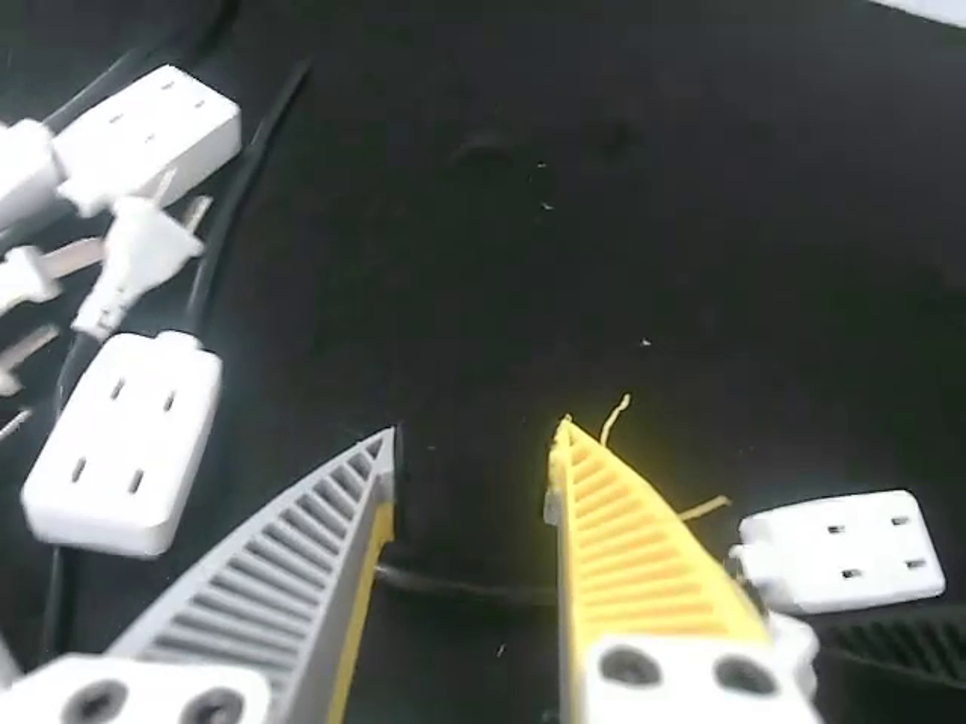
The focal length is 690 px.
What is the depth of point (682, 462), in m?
0.221
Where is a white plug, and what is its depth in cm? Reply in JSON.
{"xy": [109, 483], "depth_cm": 15.7}
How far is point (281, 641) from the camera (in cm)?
8.1
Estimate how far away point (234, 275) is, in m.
0.225
